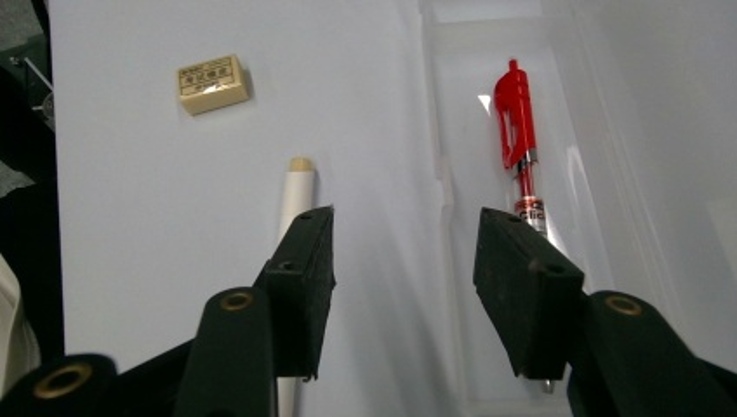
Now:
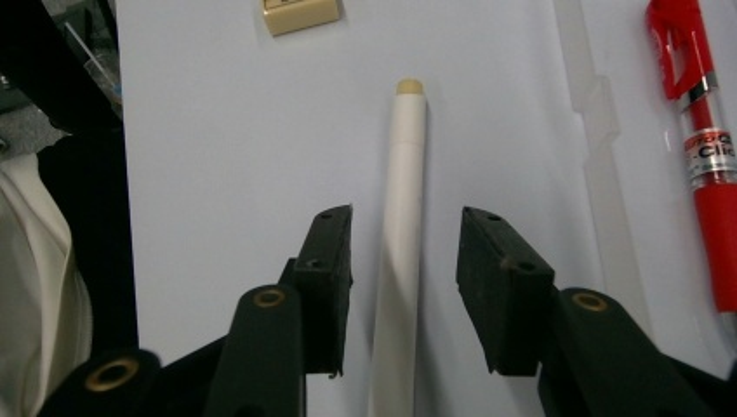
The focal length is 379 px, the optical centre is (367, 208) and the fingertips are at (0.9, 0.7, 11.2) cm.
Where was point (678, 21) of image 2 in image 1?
[513, 105]
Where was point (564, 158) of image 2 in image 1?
[426, 219]
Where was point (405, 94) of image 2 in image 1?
[296, 171]
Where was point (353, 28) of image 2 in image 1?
[260, 107]
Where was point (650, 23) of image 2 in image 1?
[495, 104]
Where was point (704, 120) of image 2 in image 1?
[526, 188]
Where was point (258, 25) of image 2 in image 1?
[178, 106]
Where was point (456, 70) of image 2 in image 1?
[344, 145]
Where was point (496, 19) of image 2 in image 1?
[379, 100]
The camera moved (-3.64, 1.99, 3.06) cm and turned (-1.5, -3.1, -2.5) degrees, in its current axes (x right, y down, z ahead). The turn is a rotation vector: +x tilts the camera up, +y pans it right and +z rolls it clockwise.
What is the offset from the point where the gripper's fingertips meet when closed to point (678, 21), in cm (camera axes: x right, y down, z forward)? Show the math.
Same point in image 1: (513, 105)
Lens distortion: small
Without the rotation = (513, 105) rotated by (1.5, 3.1, 2.5) degrees = (543, 99)
Parallax in x = 543 - 678 = -135 px
Pixels from centre = 543 - 367 = 176 px
Depth = (focal length * move right - pixels from centre * move ahead) / parallax = (379 * (-3.64) - 176 * 3.06) / (-135) = (-1379.56 - 538.56) / (-135) = -1918.12 / (-135) = 14.2 cm
Right of the camera = (x - centre x) * depth / focal length = (678 - 367) * 14.2 / 379 = 11.7 cm
Down from the camera = (y - centre y) * depth / focal length = (21 - 208) * 14.2 / 379 = -7.0 cm
From the fingertips = (right, down, depth) - fingertips = (11.7, -7.0, 14.2) - (0.9, 0.7, 11.2) = (10.8, -7.7, 3.0) cm
If I closed now, would that point be between the fingertips? no
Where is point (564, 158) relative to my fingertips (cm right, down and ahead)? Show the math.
Same point in image 1: (426, 219)
Lens distortion: small
Without the rotation = (426, 219) rotated by (1.5, 3.1, 2.5) degrees = (447, 212)
Parallax in x = 447 - 564 = -117 px
Pixels from centre = 447 - 367 = 80 px
Depth = (focal length * move right - pixels from centre * move ahead) / parallax = (379 * (-3.64) - 80 * 3.06) / (-117) = (-1379.56 - 244.8) / (-117) = -1624.36 / (-117) = 13.9 cm
Right of the camera = (x - centre x) * depth / focal length = (564 - 367) * 13.9 / 379 = 7.2 cm
Down from the camera = (y - centre y) * depth / focal length = (158 - 208) * 13.9 / 379 = -1.8 cm
From the fingertips = (right, down, depth) - fingertips = (7.2, -1.8, 13.9) - (0.9, 0.7, 11.2) = (6.3, -2.5, 2.7) cm
If I closed now, would that point be between the fingertips? no
